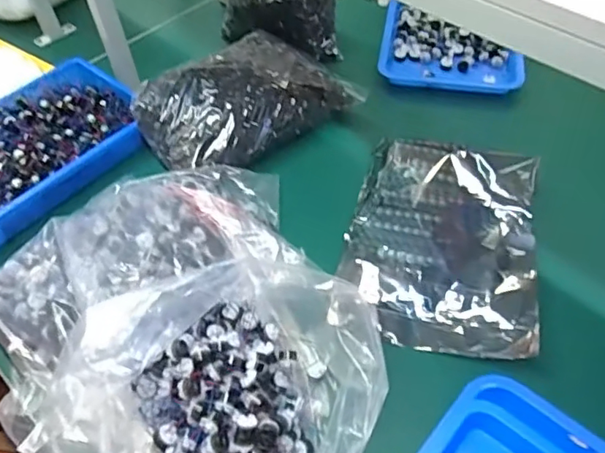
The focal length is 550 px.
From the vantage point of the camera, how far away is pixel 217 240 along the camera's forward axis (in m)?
0.685

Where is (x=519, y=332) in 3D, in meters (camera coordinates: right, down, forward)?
(0.267, 0.131, 0.673)

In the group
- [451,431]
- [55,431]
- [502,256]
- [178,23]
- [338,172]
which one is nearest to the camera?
[55,431]

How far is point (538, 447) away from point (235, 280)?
1.238 ft

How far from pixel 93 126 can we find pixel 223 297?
1.660 ft

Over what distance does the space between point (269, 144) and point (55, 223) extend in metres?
0.347

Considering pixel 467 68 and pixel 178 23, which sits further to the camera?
pixel 178 23

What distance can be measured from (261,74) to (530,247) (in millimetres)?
493

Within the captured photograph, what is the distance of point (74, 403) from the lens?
1.678 ft

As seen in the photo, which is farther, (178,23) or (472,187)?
(178,23)

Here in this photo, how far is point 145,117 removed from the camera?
0.886m

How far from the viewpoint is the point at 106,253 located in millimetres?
701

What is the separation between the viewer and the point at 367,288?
0.716m

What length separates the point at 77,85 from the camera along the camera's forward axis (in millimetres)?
995

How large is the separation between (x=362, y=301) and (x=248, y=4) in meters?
0.618

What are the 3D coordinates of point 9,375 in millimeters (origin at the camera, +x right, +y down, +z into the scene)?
(-365, 186, 679)

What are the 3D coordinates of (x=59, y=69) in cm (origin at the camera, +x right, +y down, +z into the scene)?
(-45.3, -29.2, 101.7)

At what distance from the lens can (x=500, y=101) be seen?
1.004m

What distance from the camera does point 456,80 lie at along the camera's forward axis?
1.009 metres

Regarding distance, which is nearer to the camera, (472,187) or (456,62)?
(472,187)

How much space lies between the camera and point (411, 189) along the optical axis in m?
0.799

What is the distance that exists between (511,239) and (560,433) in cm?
25.8

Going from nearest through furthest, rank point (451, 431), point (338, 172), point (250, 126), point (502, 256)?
point (451, 431), point (502, 256), point (250, 126), point (338, 172)
